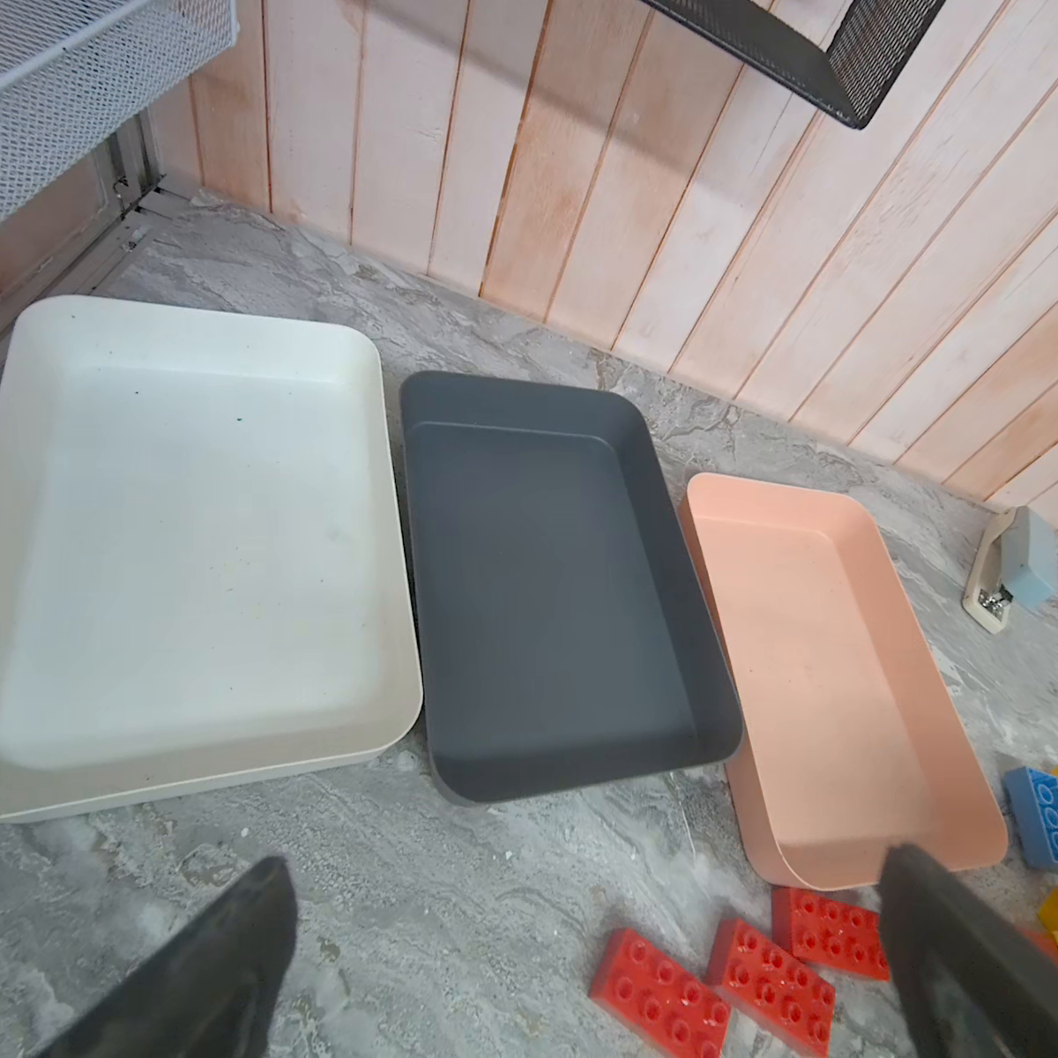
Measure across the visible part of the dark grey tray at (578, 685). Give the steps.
True size ≈ 26.5 cm
Opposite edges: (525, 382), (594, 783)
Size in the image = √((594 - 525)² + (783 - 382)²) = 407 px
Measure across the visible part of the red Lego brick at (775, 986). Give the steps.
True size ≈ 3.6 cm
Opposite edges: (753, 1017), (796, 959)
Size in the image = √((796 - 753)² + (1017 - 959)²) = 72 px
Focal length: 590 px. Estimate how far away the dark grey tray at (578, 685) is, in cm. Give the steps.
Depth = focal length · true size / size in the image = 590 · 26.5 / 407 = 38.4 cm
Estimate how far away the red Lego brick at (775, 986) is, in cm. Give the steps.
Depth = focal length · true size / size in the image = 590 · 3.6 / 72 = 29.5 cm
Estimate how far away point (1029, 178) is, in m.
0.47
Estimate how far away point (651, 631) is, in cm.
41.0
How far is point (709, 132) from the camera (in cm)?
45.8
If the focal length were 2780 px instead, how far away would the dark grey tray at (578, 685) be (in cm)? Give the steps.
Depth = focal length · true size / size in the image = 2780 · 26.5 / 407 = 181.0 cm
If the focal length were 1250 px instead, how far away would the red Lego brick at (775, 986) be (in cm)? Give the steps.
Depth = focal length · true size / size in the image = 1250 · 3.6 / 72 = 62.5 cm
